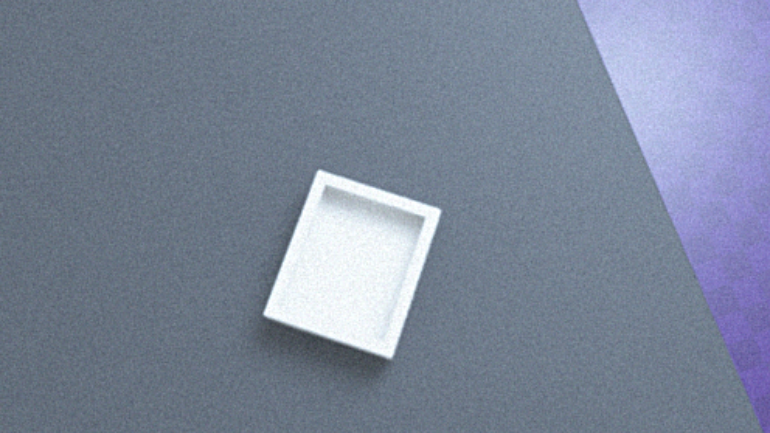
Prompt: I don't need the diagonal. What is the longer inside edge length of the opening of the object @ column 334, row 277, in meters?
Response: 0.071

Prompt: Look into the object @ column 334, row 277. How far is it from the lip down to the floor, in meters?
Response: 0.011

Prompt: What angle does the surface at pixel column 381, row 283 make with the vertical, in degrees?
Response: 90

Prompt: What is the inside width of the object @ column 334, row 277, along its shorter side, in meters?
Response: 0.059

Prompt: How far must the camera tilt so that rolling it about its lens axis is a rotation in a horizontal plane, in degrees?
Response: 14

